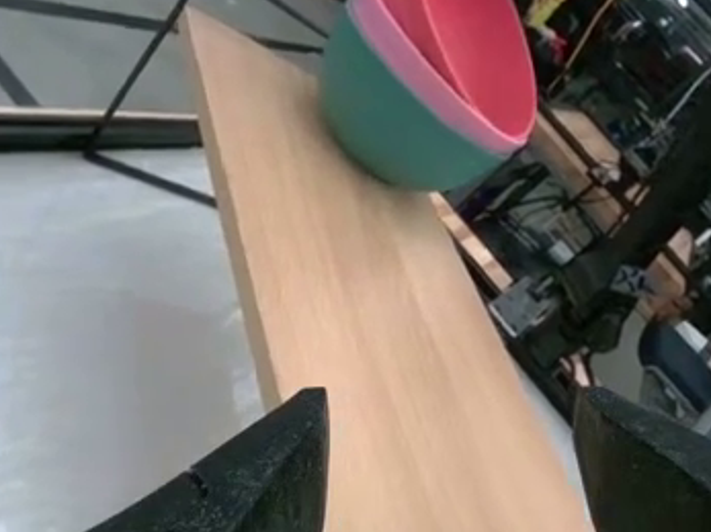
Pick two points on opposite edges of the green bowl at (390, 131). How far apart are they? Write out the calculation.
Physical span ~ 11.5 cm
Edge pixels: (325, 60), (455, 185)
Span in the image = sqrt((455 - 325)**2 + (185 - 60)**2) = 180 px
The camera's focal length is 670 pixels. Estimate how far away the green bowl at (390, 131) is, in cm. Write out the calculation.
Distance = focal length * physical span / span in the image = 670 * 11.5 / 180 = 42.8 cm
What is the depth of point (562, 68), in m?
3.49
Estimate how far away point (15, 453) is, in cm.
33.0
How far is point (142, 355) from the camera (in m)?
0.42
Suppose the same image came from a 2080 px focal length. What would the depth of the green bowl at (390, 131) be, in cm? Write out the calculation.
Distance = focal length * physical span / span in the image = 2080 * 11.5 / 180 = 132.9 cm
